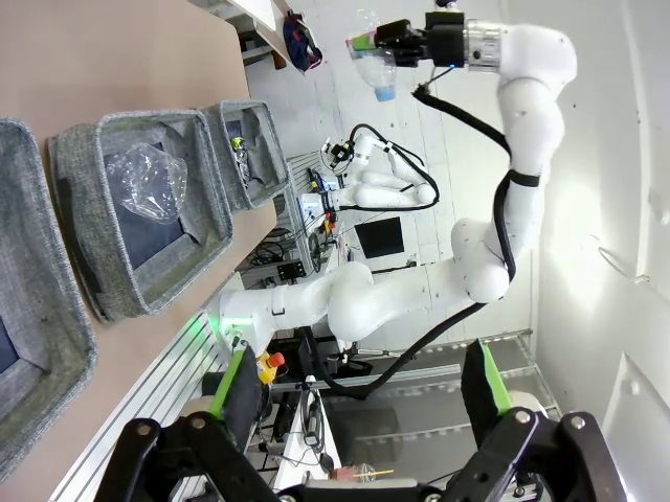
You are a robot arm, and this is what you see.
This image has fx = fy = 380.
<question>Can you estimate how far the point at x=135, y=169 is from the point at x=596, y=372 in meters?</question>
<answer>3.15 m</answer>
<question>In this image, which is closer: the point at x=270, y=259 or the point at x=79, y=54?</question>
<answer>That's the point at x=79, y=54.</answer>
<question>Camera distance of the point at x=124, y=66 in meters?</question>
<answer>That's 0.45 m.</answer>
